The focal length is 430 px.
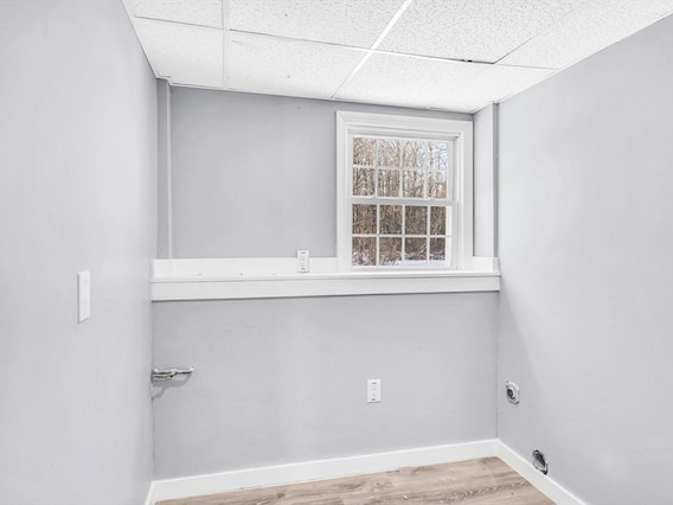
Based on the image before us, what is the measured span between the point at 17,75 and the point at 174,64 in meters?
1.46

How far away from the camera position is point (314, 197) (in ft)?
8.60

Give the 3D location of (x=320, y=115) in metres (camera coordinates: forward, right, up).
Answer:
(2.62, -0.10, 0.84)

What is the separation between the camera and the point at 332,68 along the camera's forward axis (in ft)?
7.04

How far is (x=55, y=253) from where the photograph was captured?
0.98 meters

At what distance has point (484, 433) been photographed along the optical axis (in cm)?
267

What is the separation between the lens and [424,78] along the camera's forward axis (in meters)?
2.27

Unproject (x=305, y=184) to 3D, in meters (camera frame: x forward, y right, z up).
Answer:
(2.60, -0.19, 0.42)

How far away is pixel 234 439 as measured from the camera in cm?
233

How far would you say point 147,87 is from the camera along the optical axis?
6.78 feet

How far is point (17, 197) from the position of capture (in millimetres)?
806

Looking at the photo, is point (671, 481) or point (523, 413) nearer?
point (671, 481)

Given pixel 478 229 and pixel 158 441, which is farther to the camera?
pixel 478 229

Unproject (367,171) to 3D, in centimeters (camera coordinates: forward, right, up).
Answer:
(279, 21, 53)

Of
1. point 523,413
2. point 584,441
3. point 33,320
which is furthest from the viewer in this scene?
point 523,413

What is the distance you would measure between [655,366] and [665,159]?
805mm

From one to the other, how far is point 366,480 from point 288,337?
92 centimetres

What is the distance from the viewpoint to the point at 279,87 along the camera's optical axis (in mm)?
2413

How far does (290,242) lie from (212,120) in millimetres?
831

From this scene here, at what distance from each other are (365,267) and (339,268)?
202mm

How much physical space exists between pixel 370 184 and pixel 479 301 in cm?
102

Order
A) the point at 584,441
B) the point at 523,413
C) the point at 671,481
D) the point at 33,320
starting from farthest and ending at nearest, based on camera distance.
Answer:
1. the point at 523,413
2. the point at 584,441
3. the point at 671,481
4. the point at 33,320

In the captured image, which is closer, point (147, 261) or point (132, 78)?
point (132, 78)
